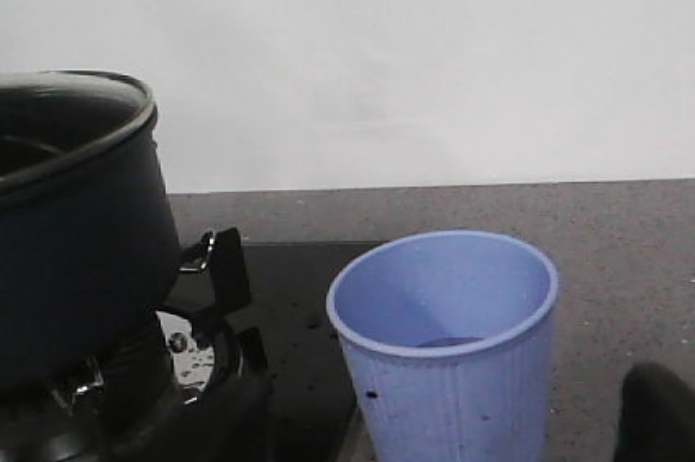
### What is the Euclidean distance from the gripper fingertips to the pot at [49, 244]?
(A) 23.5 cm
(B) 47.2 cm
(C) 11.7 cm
A

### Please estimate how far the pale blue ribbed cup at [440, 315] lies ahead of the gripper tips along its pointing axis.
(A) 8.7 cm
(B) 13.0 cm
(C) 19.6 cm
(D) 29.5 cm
C

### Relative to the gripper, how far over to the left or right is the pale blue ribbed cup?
left 0.3 cm

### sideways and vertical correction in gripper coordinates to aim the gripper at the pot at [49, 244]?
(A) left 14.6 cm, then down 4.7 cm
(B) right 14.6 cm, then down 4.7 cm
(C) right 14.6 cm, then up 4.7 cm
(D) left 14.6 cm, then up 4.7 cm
A

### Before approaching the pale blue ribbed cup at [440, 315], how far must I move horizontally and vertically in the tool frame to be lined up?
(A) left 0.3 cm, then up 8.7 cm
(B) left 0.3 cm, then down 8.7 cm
B

